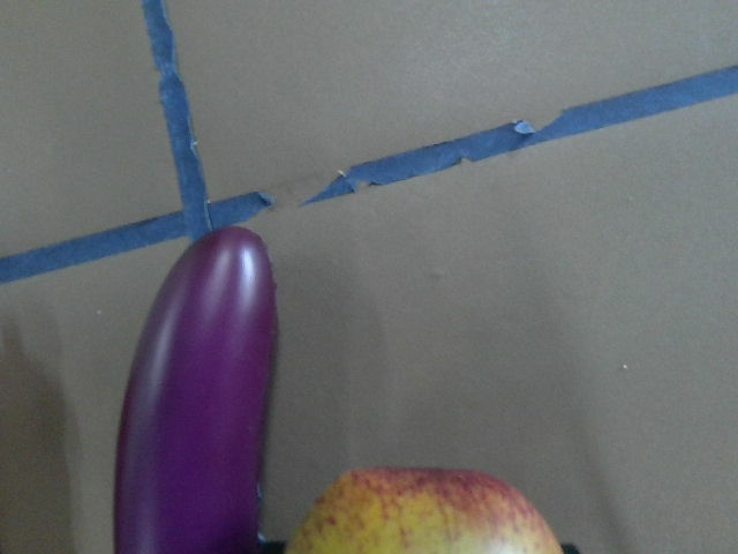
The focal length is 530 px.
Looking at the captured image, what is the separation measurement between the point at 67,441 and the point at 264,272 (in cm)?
10.1

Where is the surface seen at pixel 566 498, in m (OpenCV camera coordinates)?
(0.065, 0.074, 0.177)

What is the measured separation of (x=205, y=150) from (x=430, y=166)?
0.282ft

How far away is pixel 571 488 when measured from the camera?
177mm

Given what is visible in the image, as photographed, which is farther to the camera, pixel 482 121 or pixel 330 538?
pixel 482 121

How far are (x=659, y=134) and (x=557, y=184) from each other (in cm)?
4.0

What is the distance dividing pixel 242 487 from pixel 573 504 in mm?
108

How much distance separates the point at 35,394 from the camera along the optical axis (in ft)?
0.649

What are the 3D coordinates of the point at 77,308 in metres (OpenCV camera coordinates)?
(-0.110, 0.013, 0.200)

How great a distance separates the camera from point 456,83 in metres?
0.199

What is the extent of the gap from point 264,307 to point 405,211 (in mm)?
62

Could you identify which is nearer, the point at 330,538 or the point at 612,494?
the point at 330,538

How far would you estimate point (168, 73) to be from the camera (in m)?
0.210

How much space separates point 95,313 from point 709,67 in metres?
0.242

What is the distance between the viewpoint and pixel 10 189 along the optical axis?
0.209 metres

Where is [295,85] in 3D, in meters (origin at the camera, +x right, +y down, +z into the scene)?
(-0.029, -0.072, 0.204)

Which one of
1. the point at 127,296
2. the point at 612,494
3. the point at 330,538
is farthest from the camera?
the point at 127,296

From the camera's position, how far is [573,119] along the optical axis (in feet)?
0.633

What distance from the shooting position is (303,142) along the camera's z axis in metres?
0.201

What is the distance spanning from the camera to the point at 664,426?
177 mm

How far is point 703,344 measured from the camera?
0.588 feet

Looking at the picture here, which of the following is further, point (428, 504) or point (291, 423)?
point (291, 423)

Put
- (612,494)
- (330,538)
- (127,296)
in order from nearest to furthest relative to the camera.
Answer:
(330,538)
(612,494)
(127,296)
